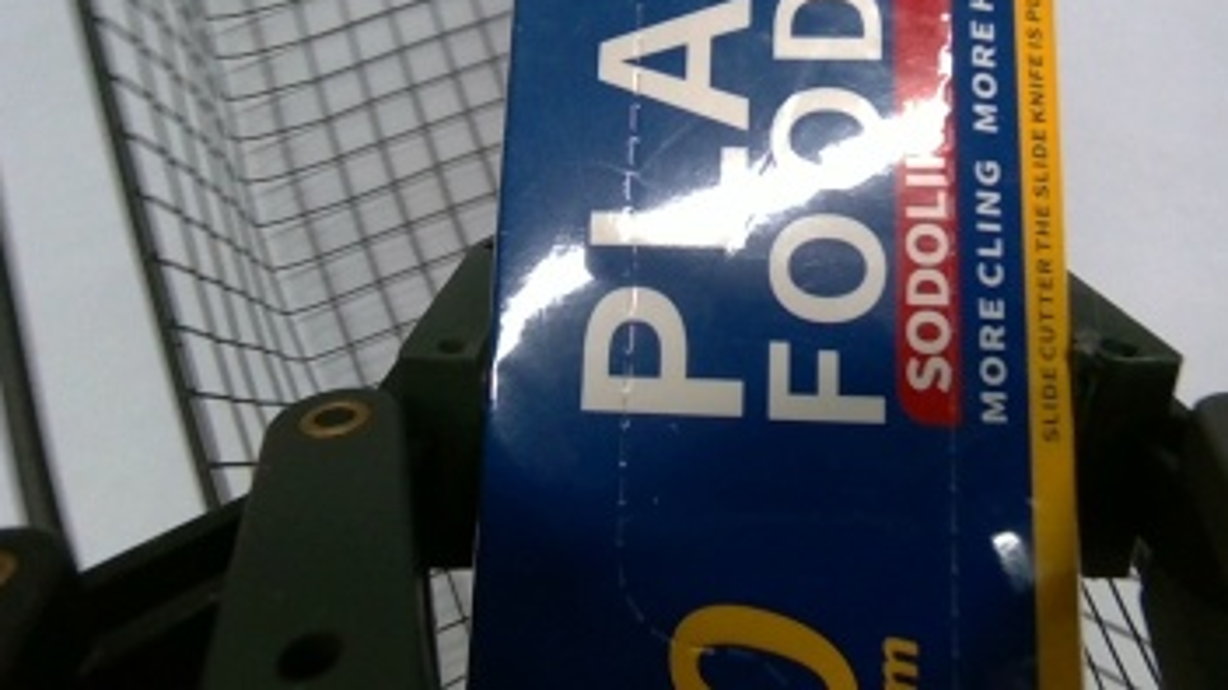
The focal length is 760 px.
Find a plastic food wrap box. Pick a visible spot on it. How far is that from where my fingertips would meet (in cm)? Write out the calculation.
Where the fingertips would meet: pixel (739, 283), depth ≈ 11.2 cm
Plastic food wrap box: pixel (778, 485), depth ≈ 7.0 cm
Forward = object depth - fingertip depth = 7.0 - 11.2 = -4.2 cm
Right of the fingertips ≈ 0.0 cm
Down from the fingertips ≈ 1.8 cm
Total distance = √(forward² + right² + down²) = √((-4.2)² + 0.0² + 1.8²) = 4.6 cm
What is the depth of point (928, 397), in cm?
7.0
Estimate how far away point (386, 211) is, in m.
0.22
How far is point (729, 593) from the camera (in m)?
0.07
